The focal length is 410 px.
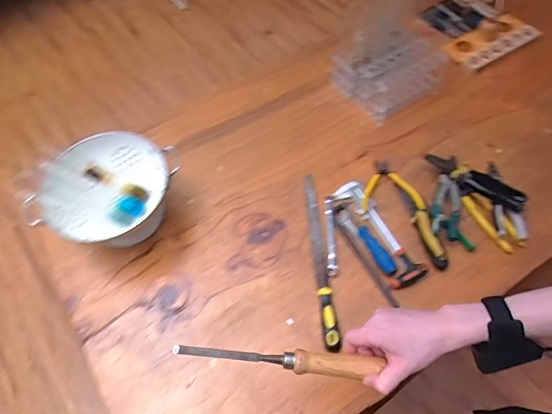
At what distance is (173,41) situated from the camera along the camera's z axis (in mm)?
2005

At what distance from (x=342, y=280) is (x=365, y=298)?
0.050 meters

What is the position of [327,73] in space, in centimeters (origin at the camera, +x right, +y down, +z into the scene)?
(11.9, -30.9, 93.8)

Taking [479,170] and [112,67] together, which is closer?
[479,170]

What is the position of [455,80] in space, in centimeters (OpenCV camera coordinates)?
(40.3, -28.4, 91.9)

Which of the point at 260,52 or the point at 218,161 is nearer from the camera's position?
the point at 218,161

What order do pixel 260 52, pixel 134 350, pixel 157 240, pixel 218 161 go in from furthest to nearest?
pixel 260 52 > pixel 218 161 > pixel 157 240 > pixel 134 350

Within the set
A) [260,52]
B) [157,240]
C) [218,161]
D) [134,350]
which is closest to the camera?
[134,350]

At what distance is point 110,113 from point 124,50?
0.398 meters

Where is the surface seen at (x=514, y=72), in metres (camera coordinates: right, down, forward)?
(0.548, -0.308, 0.938)

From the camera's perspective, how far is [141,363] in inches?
26.59

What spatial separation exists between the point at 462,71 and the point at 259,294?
683mm

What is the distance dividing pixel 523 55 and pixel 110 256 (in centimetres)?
101.1

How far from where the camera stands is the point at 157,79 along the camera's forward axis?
76.34 inches

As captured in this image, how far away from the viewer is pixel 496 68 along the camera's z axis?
0.938 meters

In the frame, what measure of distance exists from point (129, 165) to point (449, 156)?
0.639m

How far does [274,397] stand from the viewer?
646 mm

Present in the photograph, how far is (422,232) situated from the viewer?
0.756m

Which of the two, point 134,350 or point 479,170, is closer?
point 134,350

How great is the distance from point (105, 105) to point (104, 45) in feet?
1.370

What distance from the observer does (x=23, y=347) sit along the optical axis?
4.559 feet

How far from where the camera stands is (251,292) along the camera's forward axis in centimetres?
72.1

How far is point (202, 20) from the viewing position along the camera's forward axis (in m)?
2.134
